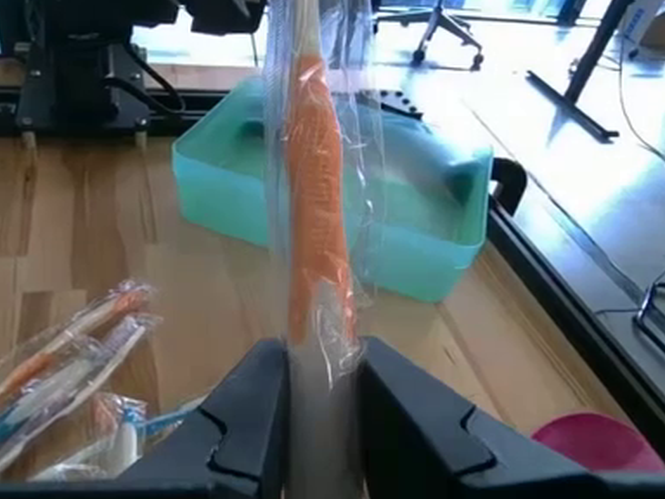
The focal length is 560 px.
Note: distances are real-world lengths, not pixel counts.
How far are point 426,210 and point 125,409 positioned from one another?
353 mm

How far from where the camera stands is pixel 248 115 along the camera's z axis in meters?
0.59

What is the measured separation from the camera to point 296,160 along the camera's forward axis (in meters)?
0.11

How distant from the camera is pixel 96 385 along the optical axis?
32.3cm

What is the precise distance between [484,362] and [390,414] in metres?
0.36

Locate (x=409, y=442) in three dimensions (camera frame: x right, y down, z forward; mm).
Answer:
(10, 25, 72)

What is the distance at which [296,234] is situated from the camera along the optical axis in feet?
0.32

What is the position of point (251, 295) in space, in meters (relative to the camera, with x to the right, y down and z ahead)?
(-0.062, 0.035, 0.421)

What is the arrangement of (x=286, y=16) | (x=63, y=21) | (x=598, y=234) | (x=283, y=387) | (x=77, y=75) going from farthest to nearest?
(x=598, y=234)
(x=77, y=75)
(x=63, y=21)
(x=286, y=16)
(x=283, y=387)

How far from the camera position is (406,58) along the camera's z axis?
3365mm

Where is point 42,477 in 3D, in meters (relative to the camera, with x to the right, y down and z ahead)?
(-0.148, 0.117, 0.269)

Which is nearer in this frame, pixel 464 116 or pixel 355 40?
pixel 355 40

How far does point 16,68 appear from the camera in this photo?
607mm

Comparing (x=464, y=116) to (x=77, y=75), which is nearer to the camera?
(x=77, y=75)

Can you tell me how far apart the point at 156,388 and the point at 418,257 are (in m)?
0.21

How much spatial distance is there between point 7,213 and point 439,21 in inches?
135.90

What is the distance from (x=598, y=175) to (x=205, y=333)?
103.35 inches

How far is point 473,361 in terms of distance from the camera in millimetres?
420

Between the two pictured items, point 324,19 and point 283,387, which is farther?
point 324,19

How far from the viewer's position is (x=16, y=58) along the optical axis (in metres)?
0.62

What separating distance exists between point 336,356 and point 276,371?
0.033 feet

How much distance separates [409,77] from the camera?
3144 mm

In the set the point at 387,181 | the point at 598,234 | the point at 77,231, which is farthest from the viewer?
the point at 598,234
